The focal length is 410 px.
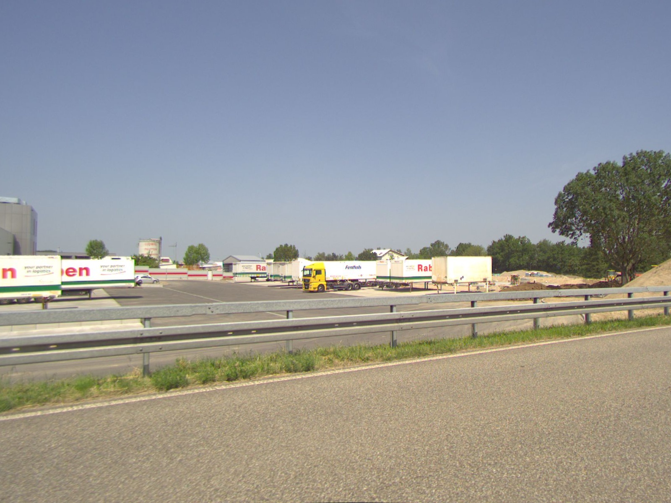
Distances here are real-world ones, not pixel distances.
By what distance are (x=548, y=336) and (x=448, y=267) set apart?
37988mm

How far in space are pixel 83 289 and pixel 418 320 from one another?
45.4 meters

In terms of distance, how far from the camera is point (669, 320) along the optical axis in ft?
33.0

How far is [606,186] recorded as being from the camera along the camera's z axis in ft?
133

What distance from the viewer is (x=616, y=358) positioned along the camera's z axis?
20.2ft

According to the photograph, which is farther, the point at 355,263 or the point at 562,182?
the point at 355,263

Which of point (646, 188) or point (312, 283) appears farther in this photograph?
point (312, 283)

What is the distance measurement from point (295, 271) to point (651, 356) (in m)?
56.7

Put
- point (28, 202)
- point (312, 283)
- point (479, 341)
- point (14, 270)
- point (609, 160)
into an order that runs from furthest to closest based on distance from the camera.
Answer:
point (28, 202), point (312, 283), point (609, 160), point (14, 270), point (479, 341)

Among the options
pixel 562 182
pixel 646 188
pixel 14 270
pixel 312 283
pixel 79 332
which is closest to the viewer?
pixel 79 332

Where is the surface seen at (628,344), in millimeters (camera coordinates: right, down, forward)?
(5317, 1619, 7173)

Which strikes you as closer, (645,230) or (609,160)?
(645,230)

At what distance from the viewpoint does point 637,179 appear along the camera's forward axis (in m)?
31.6

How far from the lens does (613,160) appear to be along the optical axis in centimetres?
3484

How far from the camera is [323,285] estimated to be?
54752mm

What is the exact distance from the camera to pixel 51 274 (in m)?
28.8

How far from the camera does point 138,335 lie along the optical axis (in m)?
19.3

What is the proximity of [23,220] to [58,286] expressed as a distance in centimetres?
5627

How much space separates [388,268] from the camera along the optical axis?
54783 millimetres

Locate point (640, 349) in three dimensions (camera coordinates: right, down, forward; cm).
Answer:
(517, 159, 670)

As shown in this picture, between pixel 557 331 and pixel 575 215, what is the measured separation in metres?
34.8

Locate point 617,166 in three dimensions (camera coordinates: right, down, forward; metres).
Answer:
(24.22, -7.05, 34.17)

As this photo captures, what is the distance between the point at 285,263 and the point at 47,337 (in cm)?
4461
